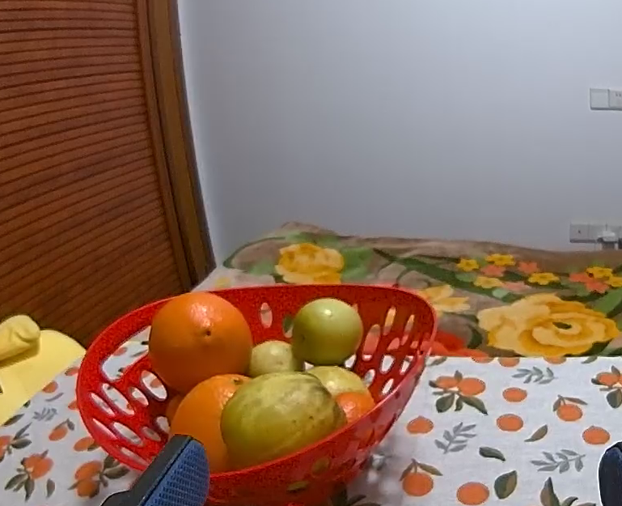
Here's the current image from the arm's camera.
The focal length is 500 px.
Input: Find which of the small green fruit seen at (x=325, y=330) and the floral blanket seen at (x=546, y=291) lies farther from the camera.
[1] the floral blanket
[2] the small green fruit
Output: [1]
Input: Depth of the spot at (x=229, y=107) minus depth of the big yellow-green fruit seen at (x=279, y=415)?
[1] 2.155 metres
[2] 3.524 metres
Output: [1]
Input: Depth check: which is nearer the camera, the spot at (x=577, y=380) or the spot at (x=223, y=178)?
[1] the spot at (x=223, y=178)
[2] the spot at (x=577, y=380)
Output: [2]
